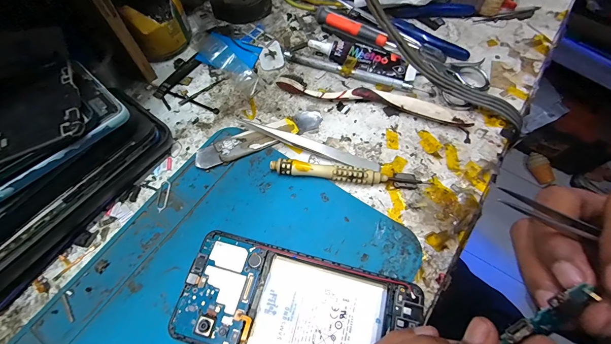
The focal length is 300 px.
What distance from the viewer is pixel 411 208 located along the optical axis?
23.3 cm

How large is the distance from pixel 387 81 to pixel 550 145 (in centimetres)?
119.2

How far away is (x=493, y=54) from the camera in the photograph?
1.017 feet

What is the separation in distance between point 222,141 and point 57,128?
11.1 centimetres

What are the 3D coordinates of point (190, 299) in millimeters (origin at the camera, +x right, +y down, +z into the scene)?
(-78, 86, 201)

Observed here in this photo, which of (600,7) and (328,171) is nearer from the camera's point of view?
(328,171)

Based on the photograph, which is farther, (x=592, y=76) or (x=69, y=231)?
(x=592, y=76)

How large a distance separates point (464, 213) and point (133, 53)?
311 millimetres

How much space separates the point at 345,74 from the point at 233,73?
11.2 centimetres

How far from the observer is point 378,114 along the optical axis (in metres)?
0.28

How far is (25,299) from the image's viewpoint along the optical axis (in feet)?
0.69

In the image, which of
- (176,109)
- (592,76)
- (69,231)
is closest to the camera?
(69,231)

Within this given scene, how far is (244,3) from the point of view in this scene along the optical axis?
31.6 cm

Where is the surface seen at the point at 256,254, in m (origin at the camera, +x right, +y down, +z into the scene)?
(-0.035, 0.059, 0.212)

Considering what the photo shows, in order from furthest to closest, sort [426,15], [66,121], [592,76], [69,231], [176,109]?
[592,76]
[426,15]
[176,109]
[69,231]
[66,121]

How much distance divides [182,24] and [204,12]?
56 mm

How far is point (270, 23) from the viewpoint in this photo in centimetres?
33.4

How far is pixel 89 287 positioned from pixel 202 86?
0.19 m

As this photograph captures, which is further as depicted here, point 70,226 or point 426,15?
point 426,15

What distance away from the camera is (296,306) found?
0.643 feet

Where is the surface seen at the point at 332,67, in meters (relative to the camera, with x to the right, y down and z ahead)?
(0.027, -0.104, 0.296)

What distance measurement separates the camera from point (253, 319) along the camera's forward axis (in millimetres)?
193

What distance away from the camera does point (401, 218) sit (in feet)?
0.76
